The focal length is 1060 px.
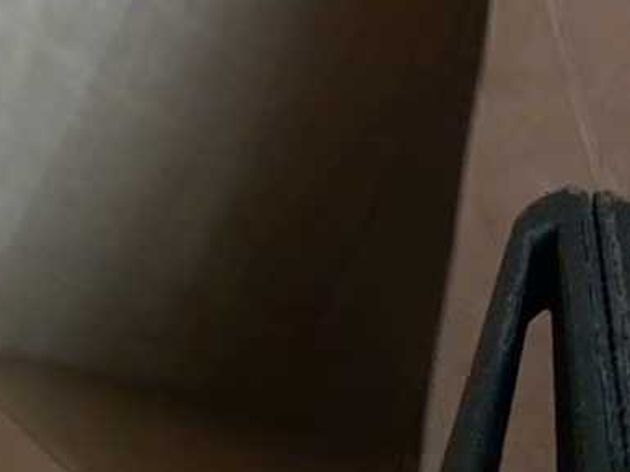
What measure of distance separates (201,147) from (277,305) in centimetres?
5.5

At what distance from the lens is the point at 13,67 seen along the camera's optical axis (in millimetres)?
213

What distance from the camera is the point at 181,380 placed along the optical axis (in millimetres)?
275

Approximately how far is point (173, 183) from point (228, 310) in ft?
0.138

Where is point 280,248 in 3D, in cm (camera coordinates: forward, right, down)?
(28.0, -0.8, 0.4)

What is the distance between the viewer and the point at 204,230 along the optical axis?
26.1cm

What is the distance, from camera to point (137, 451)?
0.212 meters

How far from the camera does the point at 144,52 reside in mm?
231

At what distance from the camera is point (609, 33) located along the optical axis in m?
0.158

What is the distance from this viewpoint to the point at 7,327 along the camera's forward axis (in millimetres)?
236

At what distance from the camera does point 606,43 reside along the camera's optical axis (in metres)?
0.157

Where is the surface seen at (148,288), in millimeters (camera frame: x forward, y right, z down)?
(257, -37, 13)

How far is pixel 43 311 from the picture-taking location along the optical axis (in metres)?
0.240

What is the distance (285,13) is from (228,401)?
0.103m

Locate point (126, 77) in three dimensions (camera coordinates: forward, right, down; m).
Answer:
(0.231, -0.038, -0.033)
